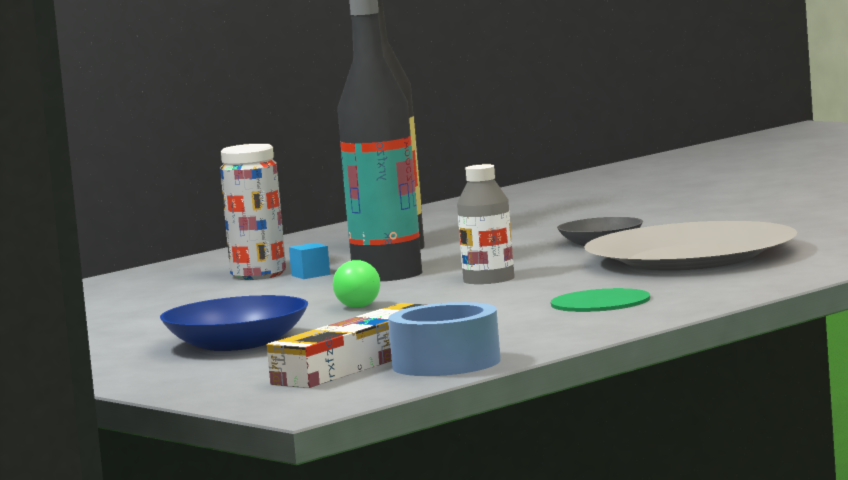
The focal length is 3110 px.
dist the ball @ (356, 284) to point (845, 69): 4.2 meters
the ball @ (356, 284) depth from viewpoint: 3.2 meters
depth reading for the cube @ (309, 260): 3.4 meters
measured depth of the bowl @ (596, 228): 3.5 meters
